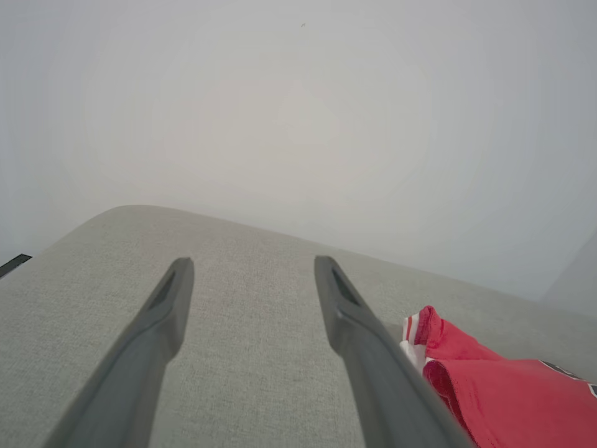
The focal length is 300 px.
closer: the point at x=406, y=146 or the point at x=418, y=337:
point at x=418, y=337
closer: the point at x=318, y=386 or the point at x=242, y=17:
point at x=318, y=386
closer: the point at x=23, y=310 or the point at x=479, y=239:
point at x=23, y=310
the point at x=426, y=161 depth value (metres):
0.669
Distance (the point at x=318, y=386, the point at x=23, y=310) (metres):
0.285
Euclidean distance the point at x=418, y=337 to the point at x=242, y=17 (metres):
0.589
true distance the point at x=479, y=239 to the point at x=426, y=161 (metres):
0.237
